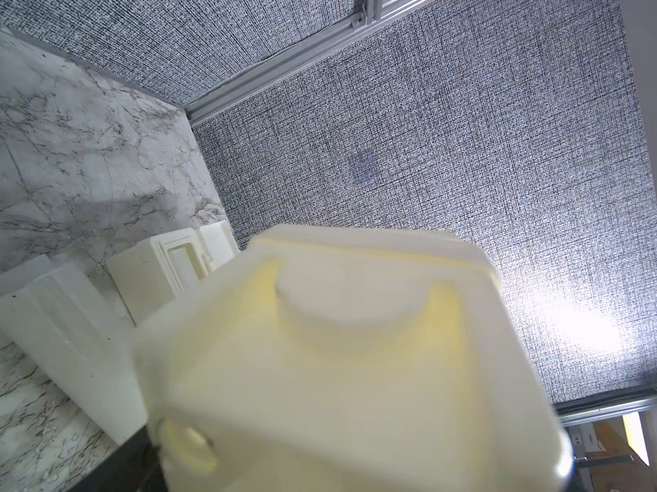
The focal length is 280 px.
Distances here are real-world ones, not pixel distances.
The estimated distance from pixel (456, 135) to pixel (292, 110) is 14.7 inches.
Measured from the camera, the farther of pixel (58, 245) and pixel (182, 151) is pixel (182, 151).
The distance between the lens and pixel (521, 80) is 23.1 inches.
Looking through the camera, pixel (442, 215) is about 25.7 inches away.
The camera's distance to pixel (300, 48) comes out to 24.1 inches.
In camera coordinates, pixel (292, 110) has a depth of 25.7 inches.
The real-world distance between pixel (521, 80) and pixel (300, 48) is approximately 18.5 inches.
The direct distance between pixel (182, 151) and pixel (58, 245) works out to 12.8 inches.
